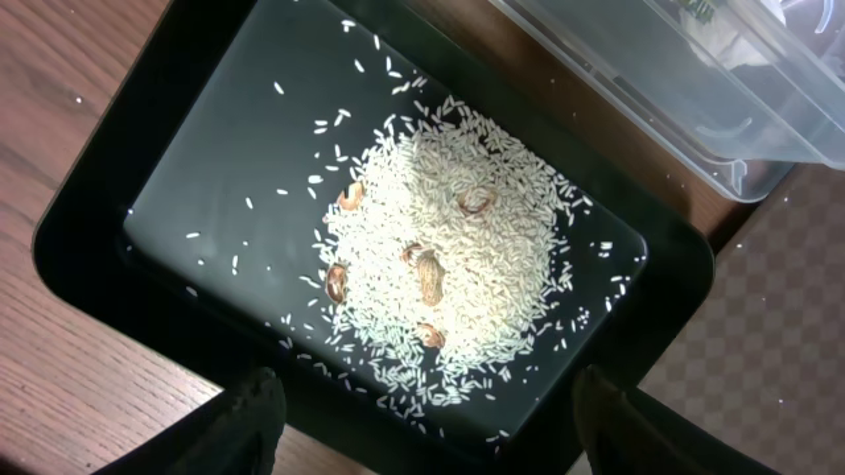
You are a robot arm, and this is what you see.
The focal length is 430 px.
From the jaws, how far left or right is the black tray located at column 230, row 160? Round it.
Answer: Left by 10 cm.
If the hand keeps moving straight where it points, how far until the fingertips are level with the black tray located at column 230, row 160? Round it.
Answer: 14 cm.
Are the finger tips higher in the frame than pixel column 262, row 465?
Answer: Yes.
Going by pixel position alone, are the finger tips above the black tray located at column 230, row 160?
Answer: No.
